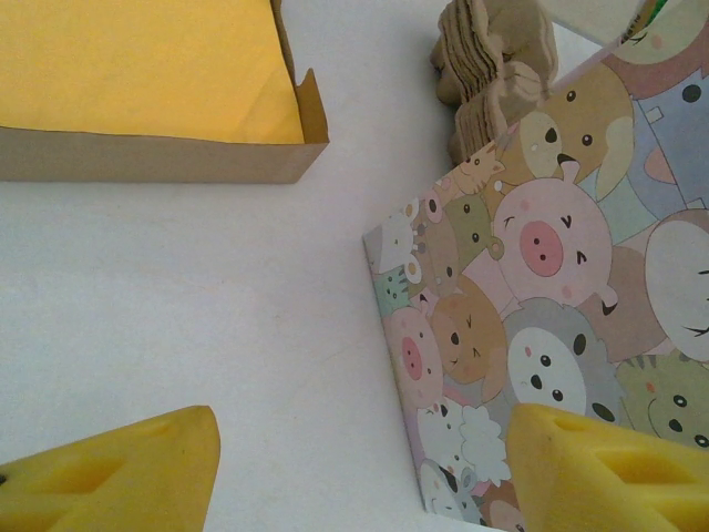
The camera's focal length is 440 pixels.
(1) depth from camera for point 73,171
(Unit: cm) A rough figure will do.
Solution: 24 centimeters
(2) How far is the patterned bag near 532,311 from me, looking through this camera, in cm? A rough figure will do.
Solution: 21 centimeters
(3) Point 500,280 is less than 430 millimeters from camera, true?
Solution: yes
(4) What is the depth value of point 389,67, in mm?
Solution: 422 millimeters
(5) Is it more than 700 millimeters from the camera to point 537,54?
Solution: no
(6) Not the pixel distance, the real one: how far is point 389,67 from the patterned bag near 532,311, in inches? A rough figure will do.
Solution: 12 inches
